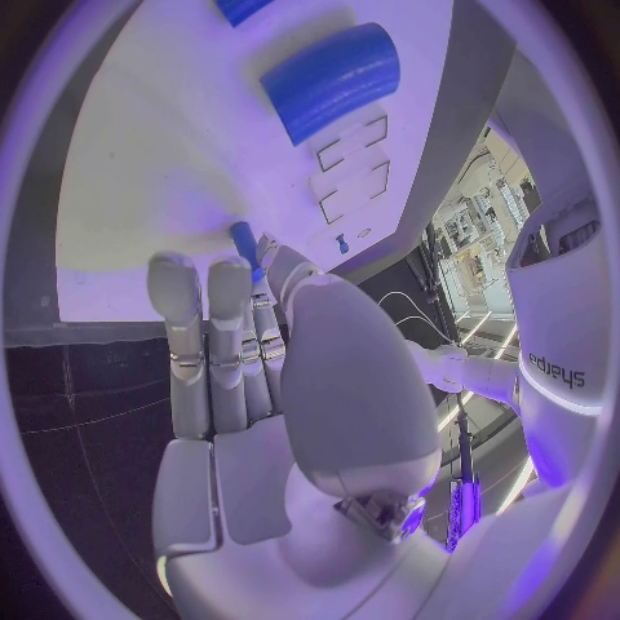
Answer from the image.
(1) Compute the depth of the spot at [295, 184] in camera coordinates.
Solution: 131 millimeters
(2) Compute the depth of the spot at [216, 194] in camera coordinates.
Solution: 105 millimeters
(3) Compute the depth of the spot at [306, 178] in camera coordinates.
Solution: 130 millimeters
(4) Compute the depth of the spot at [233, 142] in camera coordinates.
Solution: 80 millimeters
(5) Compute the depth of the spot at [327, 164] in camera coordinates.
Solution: 111 millimeters
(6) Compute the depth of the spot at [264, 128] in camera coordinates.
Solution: 80 millimeters
